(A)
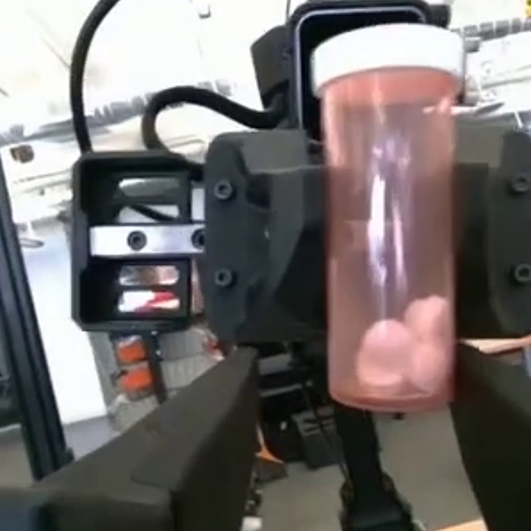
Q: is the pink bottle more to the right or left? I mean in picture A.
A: Right.
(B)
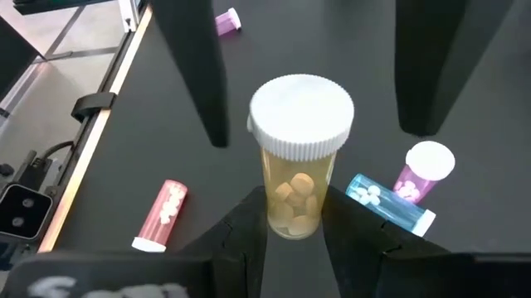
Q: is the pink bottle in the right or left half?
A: Left.
